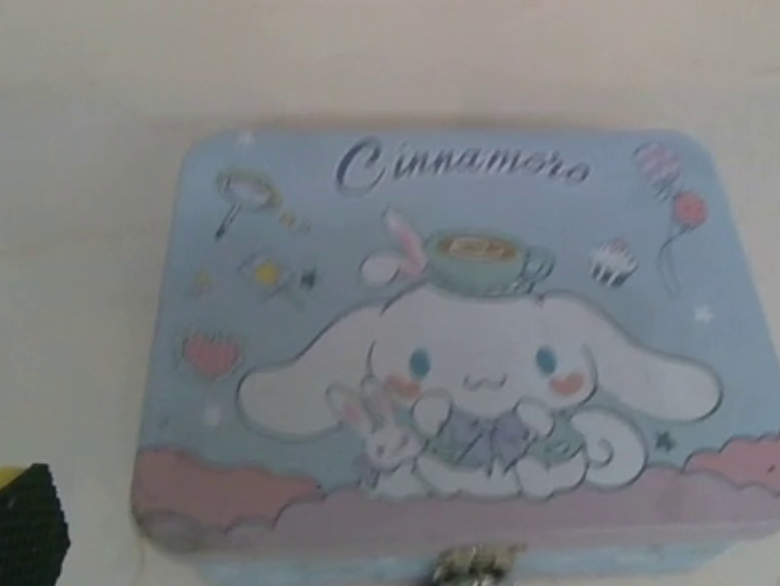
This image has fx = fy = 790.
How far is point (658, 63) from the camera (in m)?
0.398
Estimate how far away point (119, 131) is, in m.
0.352
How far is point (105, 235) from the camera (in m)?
0.320
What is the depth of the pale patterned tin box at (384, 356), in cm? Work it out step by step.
True span ≈ 17.2 cm
Edges: (153, 359), (773, 352)
Apparent span = √((773 − 153)² + (359 − 352)²) = 620 px
Distance from the camera = focal length × true span / apparent span = 790 × 17.2 / 620 = 21.9 cm
